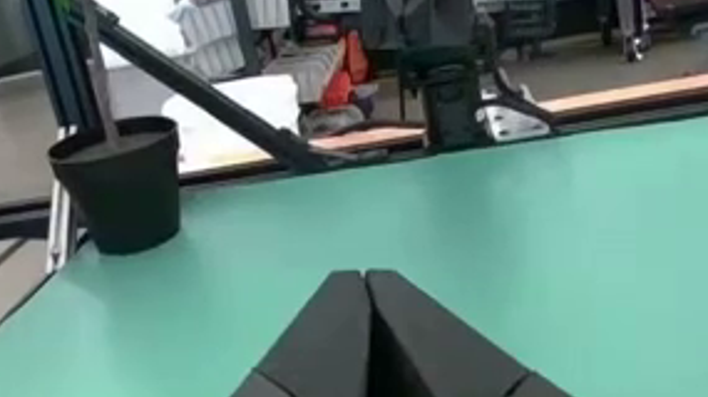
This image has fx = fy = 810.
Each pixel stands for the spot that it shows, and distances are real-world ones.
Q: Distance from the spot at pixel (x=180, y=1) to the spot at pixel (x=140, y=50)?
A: 215.6 cm.
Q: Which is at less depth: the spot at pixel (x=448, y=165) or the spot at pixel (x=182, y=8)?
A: The spot at pixel (x=448, y=165).
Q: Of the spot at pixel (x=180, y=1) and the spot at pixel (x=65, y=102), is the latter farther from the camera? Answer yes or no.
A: No.
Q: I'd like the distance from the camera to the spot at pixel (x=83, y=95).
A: 75.0 cm.
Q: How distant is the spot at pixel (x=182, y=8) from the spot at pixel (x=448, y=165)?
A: 220.6 cm.
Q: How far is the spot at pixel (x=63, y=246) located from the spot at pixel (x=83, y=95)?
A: 14.7 cm.
